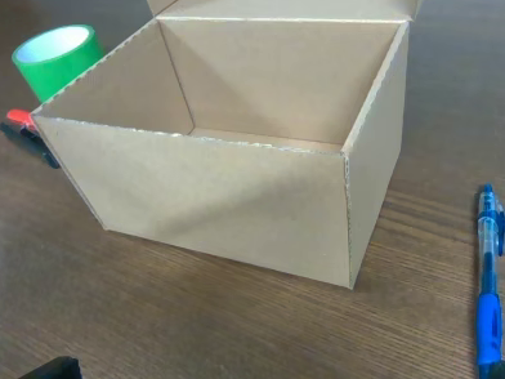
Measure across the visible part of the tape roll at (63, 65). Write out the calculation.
Real span: about 8.9 cm
Edge pixels: (24, 78), (93, 31)
Span in the image = sqrt((93 - 24)^2 + (78 - 31)^2) = 83 px
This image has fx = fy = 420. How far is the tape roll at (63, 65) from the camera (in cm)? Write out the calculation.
Depth = focal length * real span / span in the image = 420 * 8.9 / 83 = 45.0 cm
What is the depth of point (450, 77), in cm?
38.3
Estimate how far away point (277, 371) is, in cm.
22.6
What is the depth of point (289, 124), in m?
0.345
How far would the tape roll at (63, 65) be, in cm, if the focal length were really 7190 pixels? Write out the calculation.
Depth = focal length * real span / span in the image = 7190 * 8.9 / 83 = 771.0 cm
